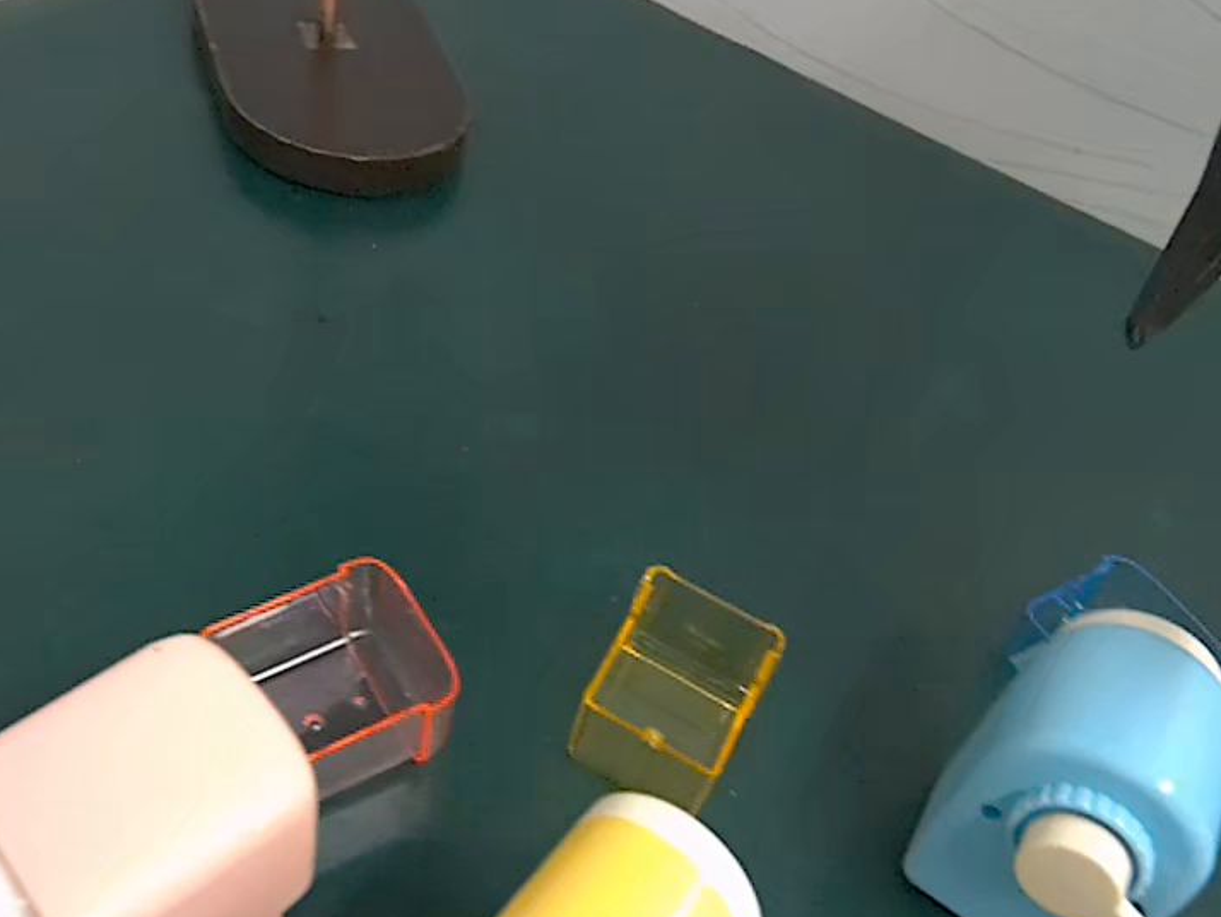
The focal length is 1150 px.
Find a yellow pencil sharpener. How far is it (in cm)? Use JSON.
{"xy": [691, 664], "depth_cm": 38.1}
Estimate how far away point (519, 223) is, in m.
0.536
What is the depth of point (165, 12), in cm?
60.5
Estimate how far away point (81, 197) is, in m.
0.489
